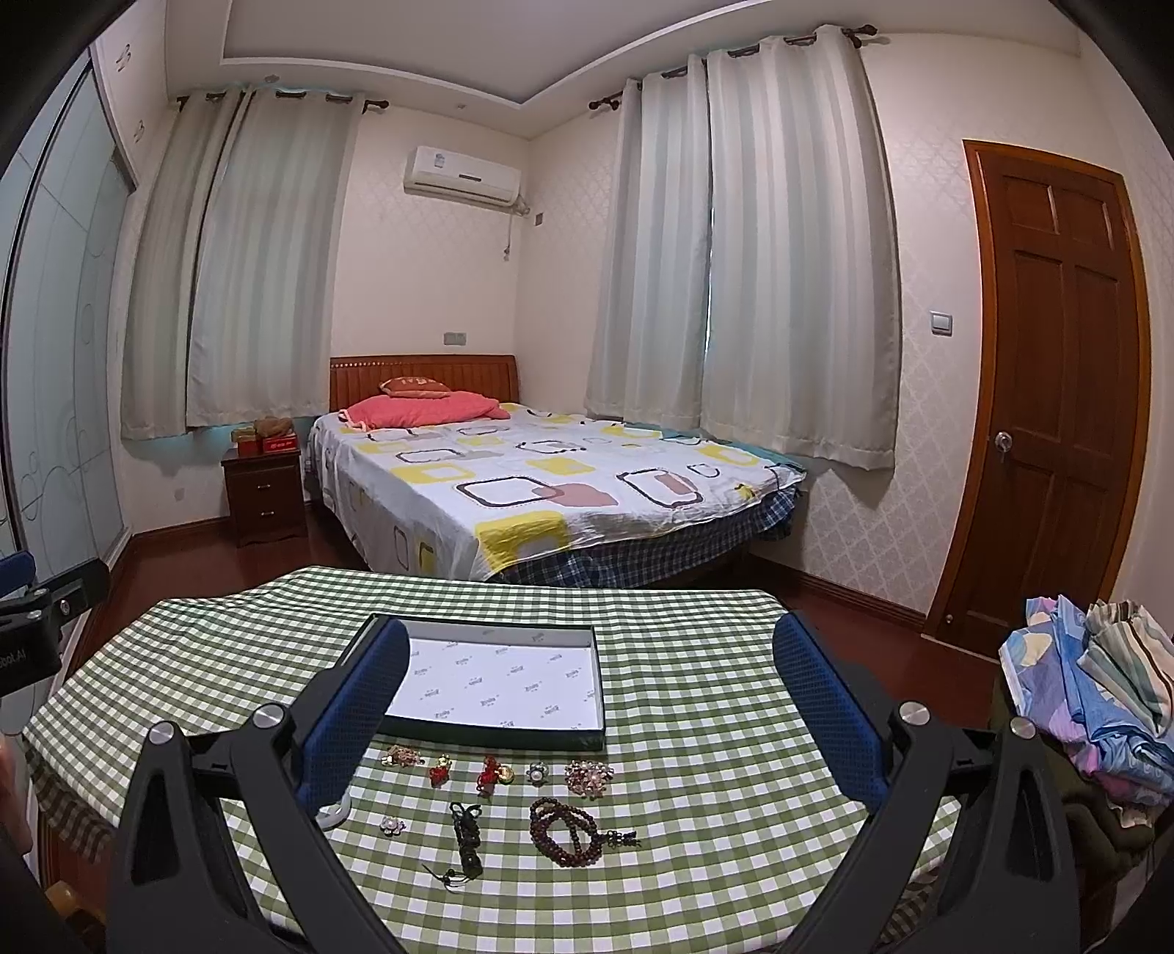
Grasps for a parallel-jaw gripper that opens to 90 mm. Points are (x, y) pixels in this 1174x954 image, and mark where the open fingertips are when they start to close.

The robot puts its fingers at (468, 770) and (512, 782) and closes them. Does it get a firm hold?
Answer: Yes

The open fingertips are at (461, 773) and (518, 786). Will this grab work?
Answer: Yes

